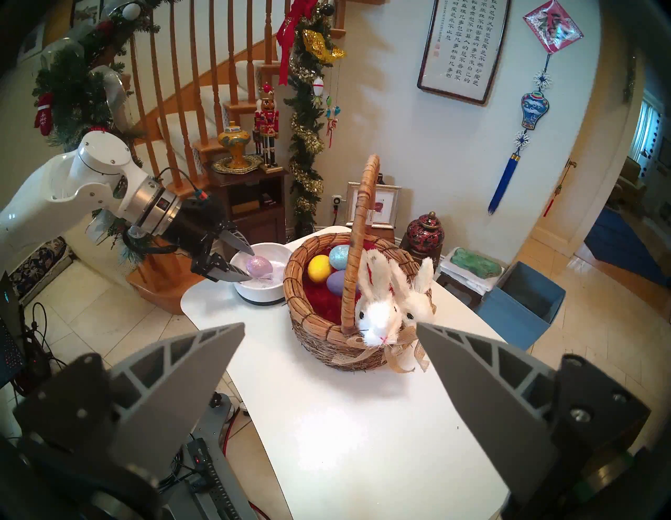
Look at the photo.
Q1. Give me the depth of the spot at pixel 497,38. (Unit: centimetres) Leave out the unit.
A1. 92.1

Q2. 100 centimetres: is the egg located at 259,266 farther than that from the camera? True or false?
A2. false

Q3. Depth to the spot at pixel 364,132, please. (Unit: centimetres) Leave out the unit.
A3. 145.2

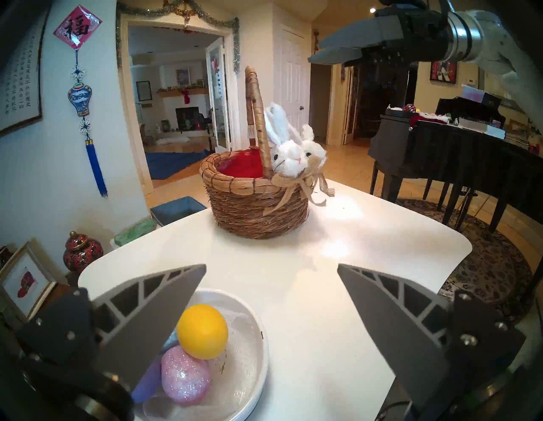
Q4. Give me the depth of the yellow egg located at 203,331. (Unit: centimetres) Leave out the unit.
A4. 14.9

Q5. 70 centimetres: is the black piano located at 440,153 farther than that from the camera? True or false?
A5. true

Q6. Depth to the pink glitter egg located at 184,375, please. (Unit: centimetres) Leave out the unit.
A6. 13.8

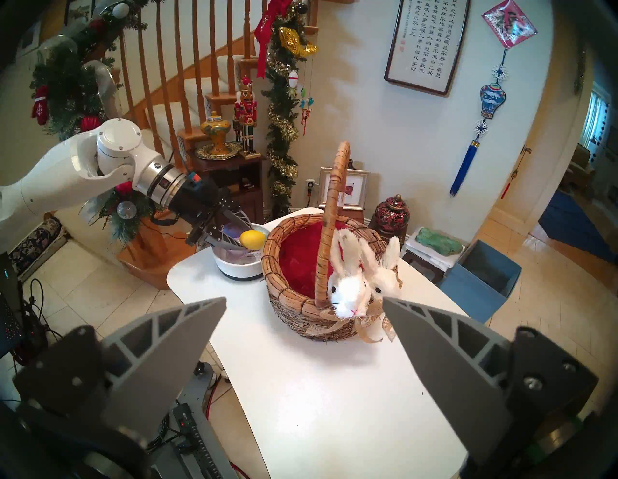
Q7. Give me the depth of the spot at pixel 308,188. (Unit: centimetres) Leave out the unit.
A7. 173.8

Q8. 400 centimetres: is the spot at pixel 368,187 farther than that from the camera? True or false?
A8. false

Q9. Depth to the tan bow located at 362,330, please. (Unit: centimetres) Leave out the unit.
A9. 32.3

